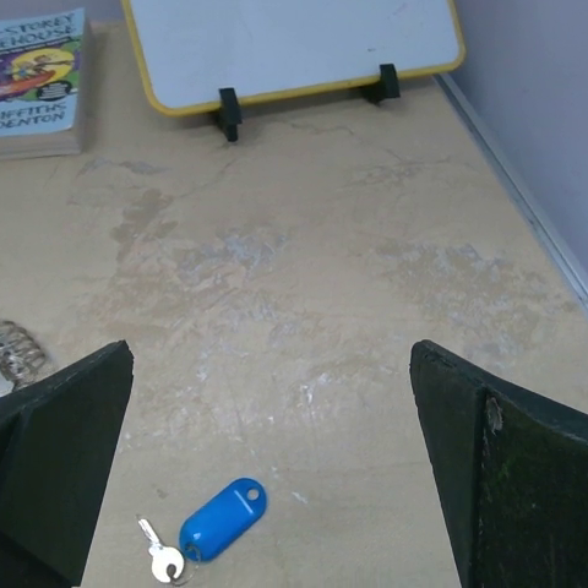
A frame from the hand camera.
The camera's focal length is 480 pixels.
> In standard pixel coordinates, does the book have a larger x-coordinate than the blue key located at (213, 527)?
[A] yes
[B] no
B
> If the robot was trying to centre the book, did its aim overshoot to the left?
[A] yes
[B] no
B
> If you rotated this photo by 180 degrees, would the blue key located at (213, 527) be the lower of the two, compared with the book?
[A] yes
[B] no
B
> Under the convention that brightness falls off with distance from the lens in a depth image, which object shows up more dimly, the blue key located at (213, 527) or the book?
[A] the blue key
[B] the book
B
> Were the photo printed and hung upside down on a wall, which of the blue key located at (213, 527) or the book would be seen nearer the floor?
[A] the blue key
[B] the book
B
